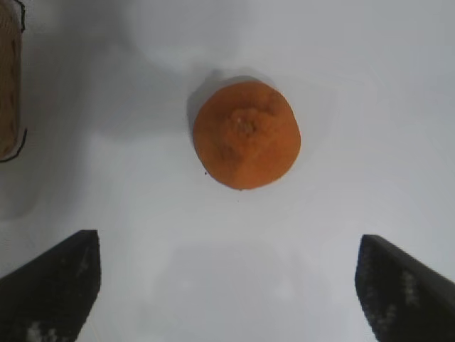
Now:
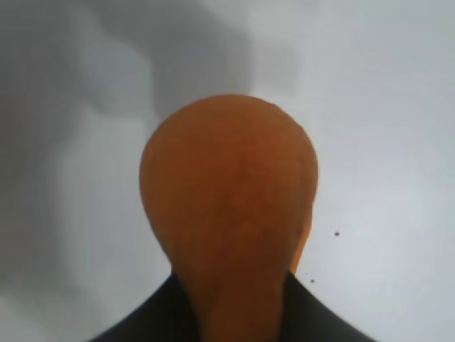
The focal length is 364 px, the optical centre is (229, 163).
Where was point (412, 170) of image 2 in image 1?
[344, 88]
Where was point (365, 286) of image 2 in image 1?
[321, 178]
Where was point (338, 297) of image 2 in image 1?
[301, 188]
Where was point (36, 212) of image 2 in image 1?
[82, 134]
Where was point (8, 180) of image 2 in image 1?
[64, 110]
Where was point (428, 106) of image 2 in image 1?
[349, 44]
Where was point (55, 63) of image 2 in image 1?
[107, 26]
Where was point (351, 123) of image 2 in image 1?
[301, 58]
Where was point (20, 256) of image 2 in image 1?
[66, 171]
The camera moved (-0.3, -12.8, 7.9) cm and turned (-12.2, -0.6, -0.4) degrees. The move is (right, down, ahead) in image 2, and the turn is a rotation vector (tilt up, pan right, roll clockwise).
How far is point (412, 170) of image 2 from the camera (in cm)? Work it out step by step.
Same point in image 1: (344, 88)
Lens distortion: small
With the camera's turn undone = (344, 88) rotated by (12.2, 0.6, 0.4) degrees = (357, 3)
Disparity in y = 3 - 170 = -167 px
Pixels from centre = 3 - 163 = -160 px
Depth = (focal length * move down - pixels from centre * move ahead) / disparity = (364 * (-12.8) - (-160) * 7.9) / (-167) = (-4659.2 - (-1264)) / (-167) = -3395.2 / (-167) = 20.3 cm
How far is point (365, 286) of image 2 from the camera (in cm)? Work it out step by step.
Same point in image 1: (321, 178)
Lens distortion: small
With the camera's turn undone = (321, 178) rotated by (12.2, 0.6, 0.4) degrees = (327, 100)
Disparity in y = 100 - 286 = -186 px
Pixels from centre = 100 - 163 = -63 px
Depth = (focal length * move down - pixels from centre * move ahead) / disparity = (364 * (-12.8) - (-63) * 7.9) / (-186) = (-4659.2 - (-497.7)) / (-186) = -4161.5 / (-186) = 22.4 cm
